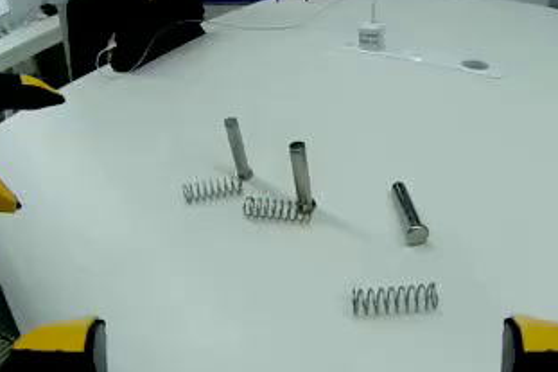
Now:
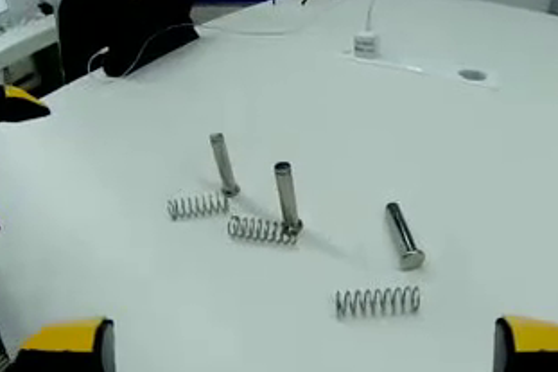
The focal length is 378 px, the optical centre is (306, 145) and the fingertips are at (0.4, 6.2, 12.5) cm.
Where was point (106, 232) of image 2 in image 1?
[119, 218]
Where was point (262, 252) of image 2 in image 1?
[276, 232]
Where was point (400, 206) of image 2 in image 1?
[406, 185]
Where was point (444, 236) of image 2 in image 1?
[447, 217]
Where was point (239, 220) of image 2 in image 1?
[254, 200]
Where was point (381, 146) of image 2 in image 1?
[387, 130]
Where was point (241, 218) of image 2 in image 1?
[256, 198]
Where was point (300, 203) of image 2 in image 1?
[313, 183]
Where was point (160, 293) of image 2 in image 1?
[174, 275]
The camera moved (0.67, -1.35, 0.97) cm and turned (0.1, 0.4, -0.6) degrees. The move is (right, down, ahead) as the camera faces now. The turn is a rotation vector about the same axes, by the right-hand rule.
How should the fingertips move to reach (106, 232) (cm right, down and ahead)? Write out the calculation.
Same point in image 1: (119, 218)
Lens distortion: too large to triangulate
Estimated depth ≈ 29.4 cm
Right of the camera ≈ -17.6 cm
Down from the camera ≈ 7.7 cm
Offset = (right, down, depth) − fingertips = (-17.6, 7.7, 29.4) − (0.4, 6.2, 12.5) = (-18.0, 1.5, 16.9) cm
Would the fingertips close on that exact spot? no
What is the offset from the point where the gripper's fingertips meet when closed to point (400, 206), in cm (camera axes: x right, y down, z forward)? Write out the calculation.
Same point in image 1: (406, 185)
Lens distortion: small
Corrected for the turn = (406, 185) rotated by (-0.1, -0.4, 0.6) degrees = (403, 187)
Shift in y = 187 − 206 = -19 px
Pixels from centre = 187 − 145 = 42 px
Depth = (focal length × move down − pixels from centre × move ahead) ÷ shift = (378 × (-1.35) − 42 × 0.97) ÷ (-19) = (-510.3 − 40.74) ÷ (-19) = -551.04 ÷ (-19) = 29.0 cm
Right of the camera ≈ 7.5 cm
Down from the camera ≈ 4.8 cm
Offset = (right, down, depth) − fingertips = (7.5, 4.8, 29.0) − (0.4, 6.2, 12.5) = (7.1, -1.4, 16.5) cm
Would the fingertips close on that exact spot? no
